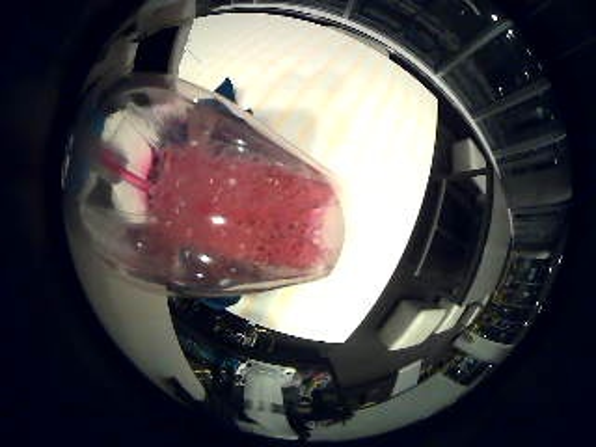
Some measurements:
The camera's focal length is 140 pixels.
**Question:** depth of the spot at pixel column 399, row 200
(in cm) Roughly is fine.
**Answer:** 32 cm.

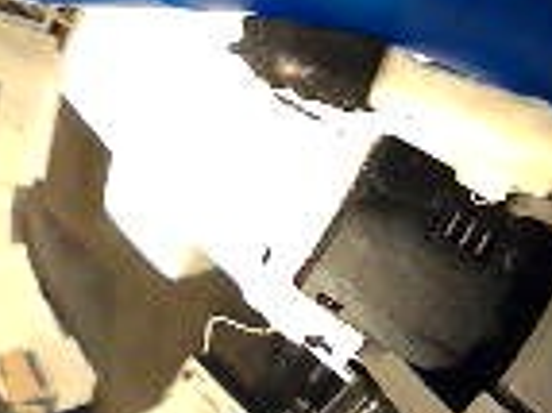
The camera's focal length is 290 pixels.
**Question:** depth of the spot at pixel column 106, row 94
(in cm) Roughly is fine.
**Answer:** 65 cm.

